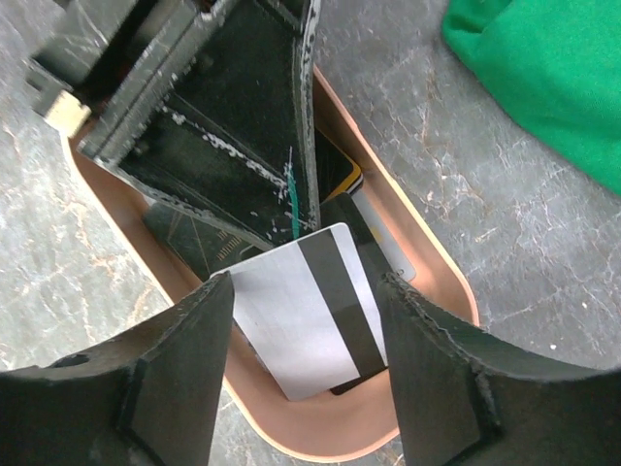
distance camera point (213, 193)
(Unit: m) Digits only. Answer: 0.136
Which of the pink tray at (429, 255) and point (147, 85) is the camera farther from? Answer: pink tray at (429, 255)
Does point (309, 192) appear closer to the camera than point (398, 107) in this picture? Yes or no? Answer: Yes
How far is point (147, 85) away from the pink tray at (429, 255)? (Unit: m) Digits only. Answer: 0.130
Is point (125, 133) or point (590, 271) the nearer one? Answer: point (125, 133)
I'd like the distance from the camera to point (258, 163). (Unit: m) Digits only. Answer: 0.134
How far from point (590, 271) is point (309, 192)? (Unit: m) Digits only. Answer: 0.158
